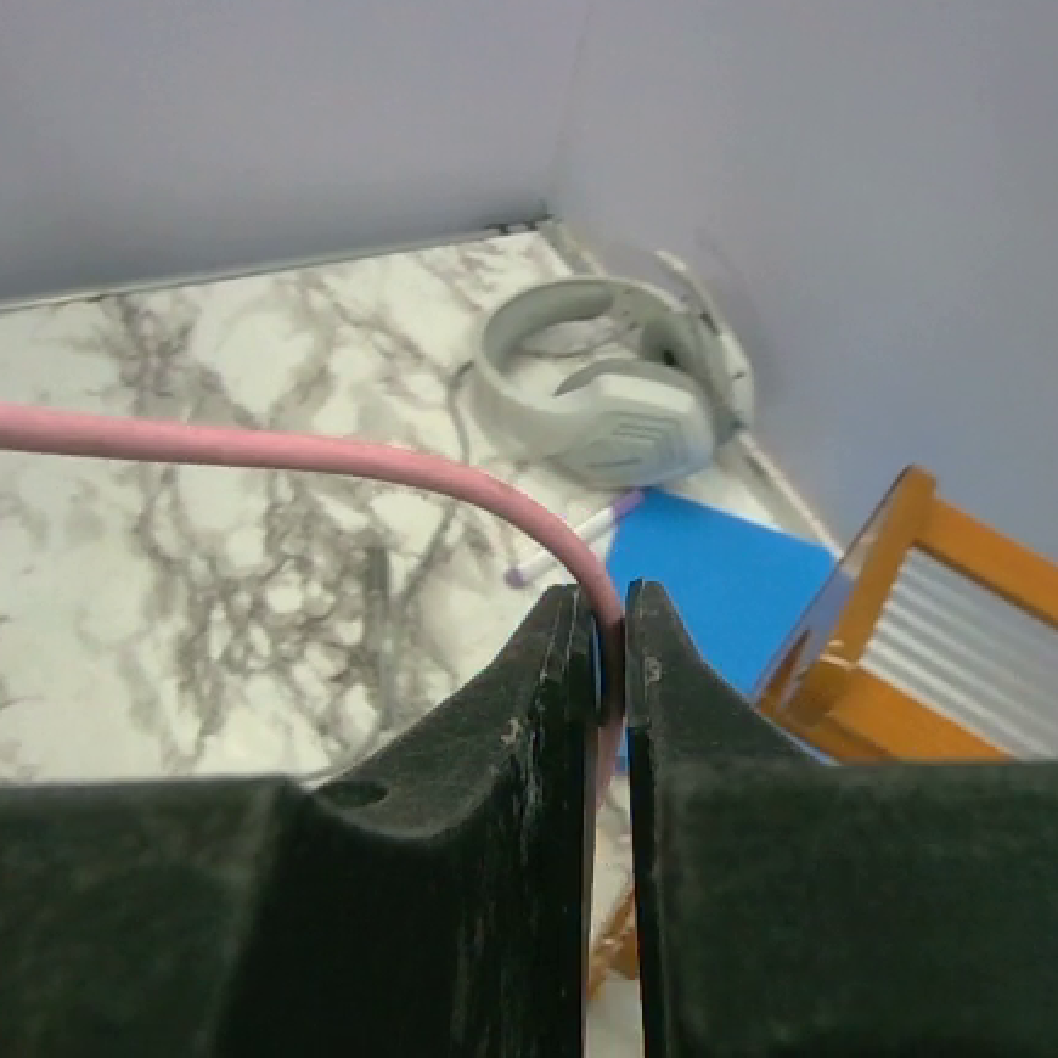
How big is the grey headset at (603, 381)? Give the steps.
True size ≈ 19.9 cm
Edge pixels: (475, 381), (752, 381)
Apparent size = 752 − 475 = 277 px
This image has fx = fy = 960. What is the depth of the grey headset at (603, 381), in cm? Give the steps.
Depth = focal length × true size / apparent size = 960 × 19.9 / 277 = 69.0 cm
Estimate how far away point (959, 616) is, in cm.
31.0
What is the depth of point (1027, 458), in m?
0.562
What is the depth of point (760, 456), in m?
0.770
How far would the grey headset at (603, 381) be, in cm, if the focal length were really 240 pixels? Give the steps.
Depth = focal length × true size / apparent size = 240 × 19.9 / 277 = 17.2 cm
